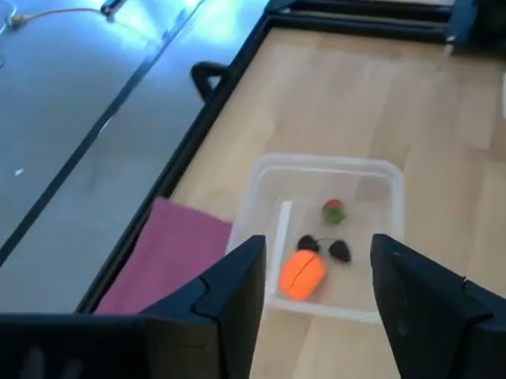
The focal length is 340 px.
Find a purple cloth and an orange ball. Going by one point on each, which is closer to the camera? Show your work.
Purple cloth: pixel (182, 241), depth ≈ 42.0 cm
Orange ball: pixel (304, 270), depth ≈ 34.6 cm
Compare the depths: 34.6 < 42.0
Closer: orange ball
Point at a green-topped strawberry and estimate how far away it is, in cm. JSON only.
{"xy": [334, 206], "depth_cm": 41.1}
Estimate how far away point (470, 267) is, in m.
0.36
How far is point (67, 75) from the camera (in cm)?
228.2
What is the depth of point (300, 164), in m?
0.39
